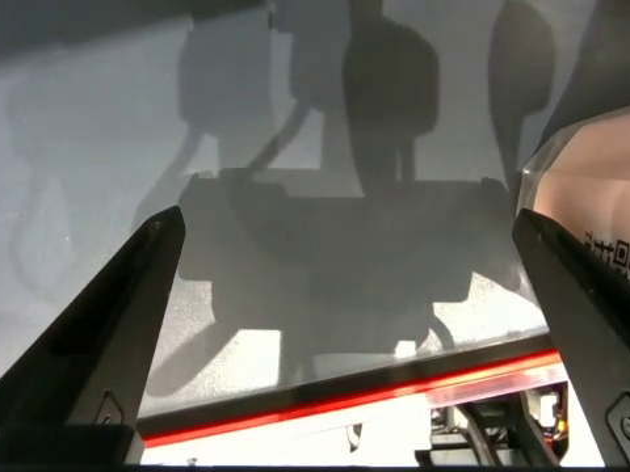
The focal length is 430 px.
- the spot at pixel (x=315, y=140) depth value: 15.5 cm.
- camera range to the spot at pixel (x=504, y=66): 15.1 cm.
- the spot at pixel (x=104, y=36) camera distance: 15.4 cm.
- the spot at pixel (x=406, y=215) z-depth: 15.7 cm.
- sensor-to-spot at pixel (x=284, y=222) distance: 15.8 cm.
- the spot at pixel (x=344, y=365) distance to camera: 16.2 cm.
- depth to the spot at pixel (x=192, y=88): 15.5 cm.
